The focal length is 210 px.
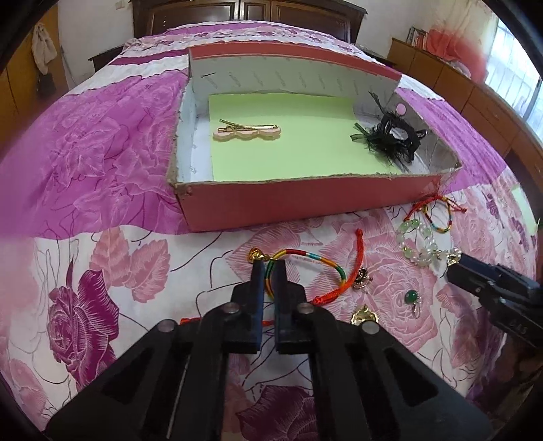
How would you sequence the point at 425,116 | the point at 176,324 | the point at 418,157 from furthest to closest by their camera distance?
1. the point at 425,116
2. the point at 418,157
3. the point at 176,324

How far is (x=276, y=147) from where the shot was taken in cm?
18.9

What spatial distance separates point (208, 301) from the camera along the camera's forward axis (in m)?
0.109

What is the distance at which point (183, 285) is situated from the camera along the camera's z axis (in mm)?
112

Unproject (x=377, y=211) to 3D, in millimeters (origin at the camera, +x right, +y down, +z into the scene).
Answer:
(94, -5, 162)

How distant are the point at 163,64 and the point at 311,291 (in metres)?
0.614

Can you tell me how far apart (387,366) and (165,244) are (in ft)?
0.446

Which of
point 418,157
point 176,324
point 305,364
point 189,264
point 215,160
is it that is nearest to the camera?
point 176,324

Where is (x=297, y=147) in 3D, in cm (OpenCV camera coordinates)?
(2.9, -6.7, 19.3)

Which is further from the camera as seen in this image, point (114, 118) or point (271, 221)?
point (114, 118)

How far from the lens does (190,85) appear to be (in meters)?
0.173

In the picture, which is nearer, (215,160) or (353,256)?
(353,256)

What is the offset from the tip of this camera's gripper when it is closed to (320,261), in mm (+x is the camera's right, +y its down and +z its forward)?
(34, -6, 1)

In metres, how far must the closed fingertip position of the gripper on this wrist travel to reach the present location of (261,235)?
0.024

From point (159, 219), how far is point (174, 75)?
0.301 metres

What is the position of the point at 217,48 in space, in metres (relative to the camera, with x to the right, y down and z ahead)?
(-0.050, -0.166, 0.151)

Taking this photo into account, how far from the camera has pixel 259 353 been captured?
0.096 m

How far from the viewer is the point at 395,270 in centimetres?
13.4

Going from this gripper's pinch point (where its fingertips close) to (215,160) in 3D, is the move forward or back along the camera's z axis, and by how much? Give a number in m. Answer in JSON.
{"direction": "forward", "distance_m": 0.042}

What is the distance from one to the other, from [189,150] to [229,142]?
42 millimetres

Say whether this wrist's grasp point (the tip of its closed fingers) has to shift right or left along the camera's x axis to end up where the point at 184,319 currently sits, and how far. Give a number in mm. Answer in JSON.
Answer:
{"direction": "left", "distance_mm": 47}

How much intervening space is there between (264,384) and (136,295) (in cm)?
8.9

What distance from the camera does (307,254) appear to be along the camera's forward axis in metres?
0.131

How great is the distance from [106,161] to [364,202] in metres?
0.246

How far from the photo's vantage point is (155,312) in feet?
0.323

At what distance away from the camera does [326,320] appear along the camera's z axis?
70 millimetres

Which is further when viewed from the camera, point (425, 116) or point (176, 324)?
point (425, 116)
